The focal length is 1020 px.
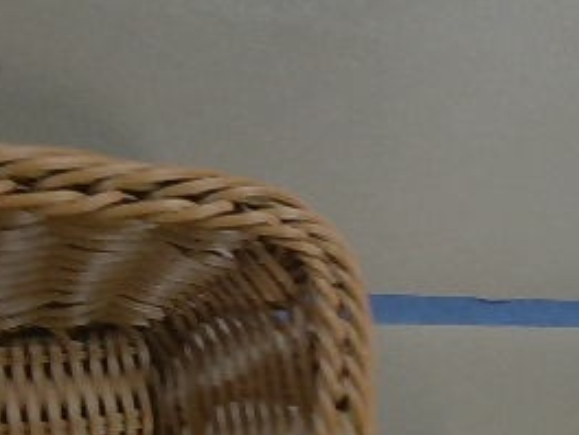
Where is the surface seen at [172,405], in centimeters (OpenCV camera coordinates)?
(-3.3, 5.3, 28.8)

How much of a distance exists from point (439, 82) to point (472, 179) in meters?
0.036

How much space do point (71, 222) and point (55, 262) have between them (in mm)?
21

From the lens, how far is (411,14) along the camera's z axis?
0.362 metres

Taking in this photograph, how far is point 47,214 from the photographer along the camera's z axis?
233mm

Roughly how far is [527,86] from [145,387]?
0.184 meters

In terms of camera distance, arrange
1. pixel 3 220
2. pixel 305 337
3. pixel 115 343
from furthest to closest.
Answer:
pixel 115 343 > pixel 305 337 > pixel 3 220

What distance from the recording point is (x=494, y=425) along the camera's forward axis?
354 millimetres

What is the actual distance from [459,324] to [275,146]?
0.090m

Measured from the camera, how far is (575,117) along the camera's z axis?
38.7 centimetres

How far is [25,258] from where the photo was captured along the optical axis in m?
0.252

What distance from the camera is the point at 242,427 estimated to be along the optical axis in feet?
0.901

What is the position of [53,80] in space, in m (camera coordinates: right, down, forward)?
(-0.069, -0.040, 0.304)

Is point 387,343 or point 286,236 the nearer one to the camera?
point 286,236

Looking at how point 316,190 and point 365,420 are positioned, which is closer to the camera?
point 365,420

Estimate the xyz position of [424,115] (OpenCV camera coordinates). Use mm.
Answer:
(47, -35, 358)

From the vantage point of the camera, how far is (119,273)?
265mm

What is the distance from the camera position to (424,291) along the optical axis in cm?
34.9

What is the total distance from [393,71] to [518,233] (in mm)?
74

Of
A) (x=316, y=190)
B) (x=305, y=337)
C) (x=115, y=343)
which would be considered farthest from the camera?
(x=316, y=190)

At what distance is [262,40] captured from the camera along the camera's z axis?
33.5 cm

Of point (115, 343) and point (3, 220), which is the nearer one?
point (3, 220)
